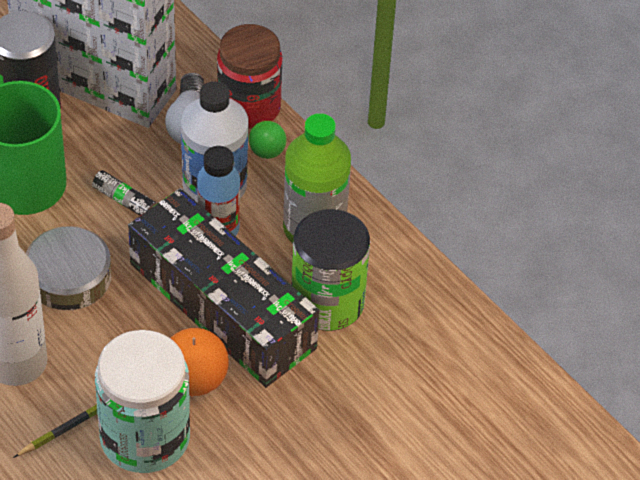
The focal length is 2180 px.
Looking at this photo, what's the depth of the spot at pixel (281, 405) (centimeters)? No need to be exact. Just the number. 211
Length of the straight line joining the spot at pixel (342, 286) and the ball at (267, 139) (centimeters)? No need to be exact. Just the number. 23
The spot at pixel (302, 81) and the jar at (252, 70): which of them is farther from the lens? spot at pixel (302, 81)
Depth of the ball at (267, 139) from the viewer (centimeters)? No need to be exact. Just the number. 226
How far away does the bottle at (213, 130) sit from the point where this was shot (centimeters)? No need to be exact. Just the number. 216
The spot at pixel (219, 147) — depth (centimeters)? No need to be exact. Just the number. 215
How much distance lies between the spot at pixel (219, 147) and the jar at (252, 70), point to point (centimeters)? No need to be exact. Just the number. 12
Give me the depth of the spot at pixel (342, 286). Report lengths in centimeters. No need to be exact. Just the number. 210
